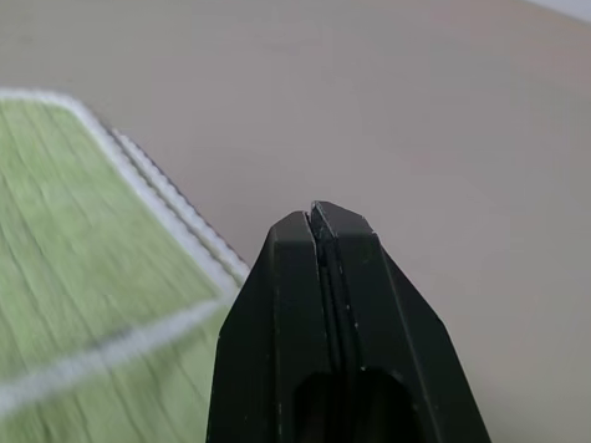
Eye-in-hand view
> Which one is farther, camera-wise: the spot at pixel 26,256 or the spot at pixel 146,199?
the spot at pixel 146,199
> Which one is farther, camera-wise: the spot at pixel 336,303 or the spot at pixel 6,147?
the spot at pixel 6,147
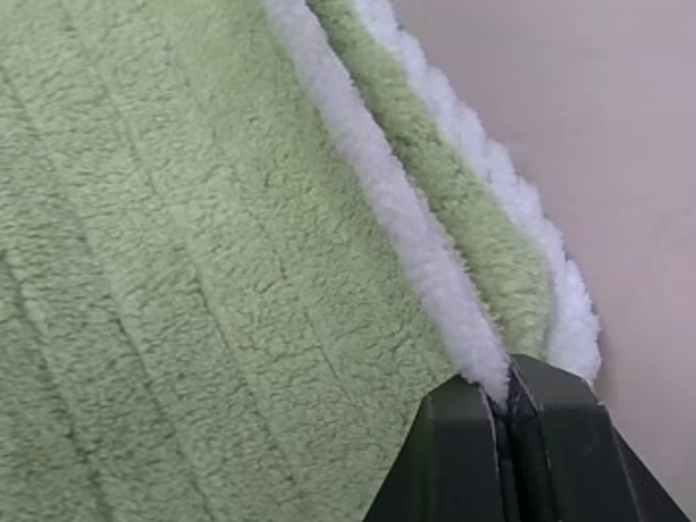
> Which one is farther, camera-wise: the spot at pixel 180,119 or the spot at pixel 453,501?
the spot at pixel 180,119
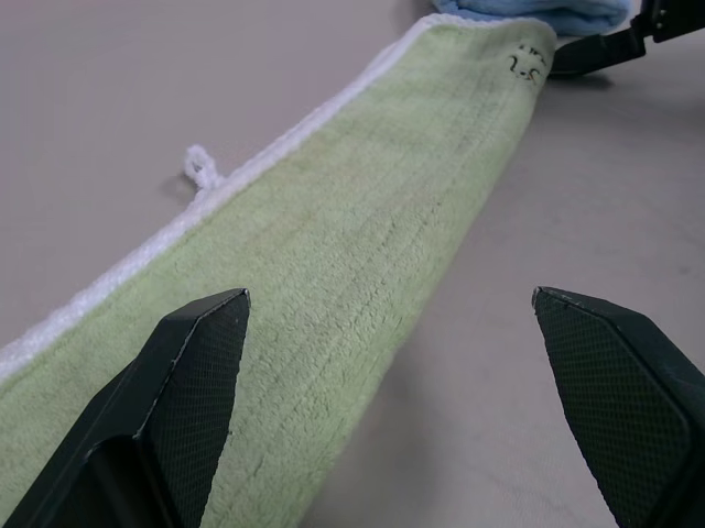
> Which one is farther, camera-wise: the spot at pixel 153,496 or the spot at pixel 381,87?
the spot at pixel 381,87
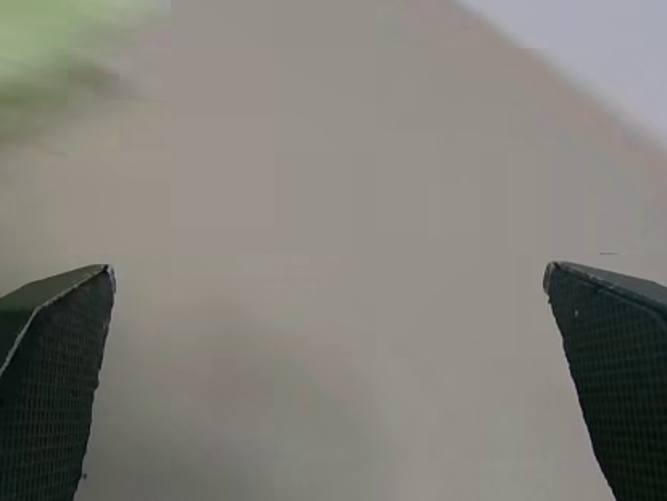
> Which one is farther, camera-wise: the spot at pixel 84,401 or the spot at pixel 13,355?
the spot at pixel 84,401
